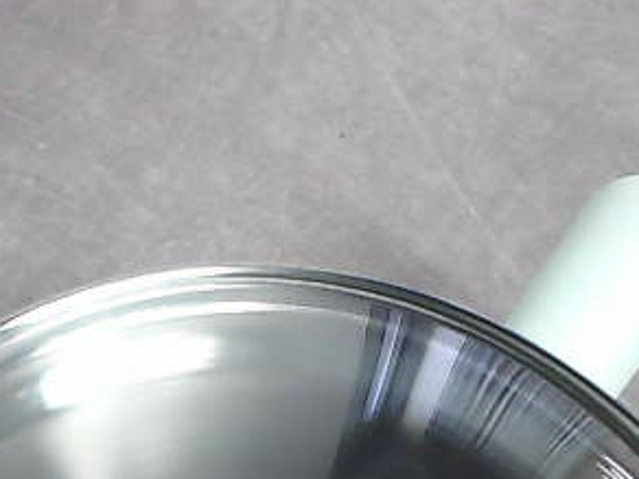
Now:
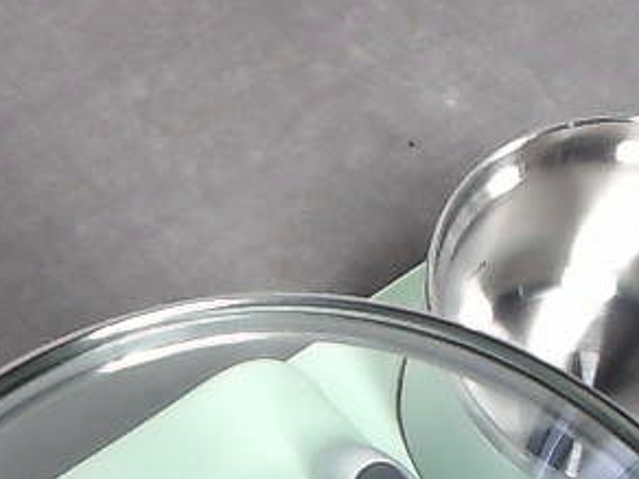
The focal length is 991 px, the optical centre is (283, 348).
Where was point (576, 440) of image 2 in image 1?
moved
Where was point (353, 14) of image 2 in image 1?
out of view
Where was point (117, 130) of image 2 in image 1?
out of view
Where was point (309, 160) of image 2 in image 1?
out of view
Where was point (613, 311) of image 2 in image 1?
out of view
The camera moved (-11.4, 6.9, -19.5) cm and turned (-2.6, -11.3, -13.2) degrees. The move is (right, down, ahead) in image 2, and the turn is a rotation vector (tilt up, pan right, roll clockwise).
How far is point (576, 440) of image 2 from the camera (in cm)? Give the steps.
Match in image 1: it moved, so can't triangulate
Estimated depth ≈ 17.3 cm
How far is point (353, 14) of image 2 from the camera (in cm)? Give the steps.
Match in image 1: out of view, so can't triangulate
Estimated depth ≈ 58.9 cm
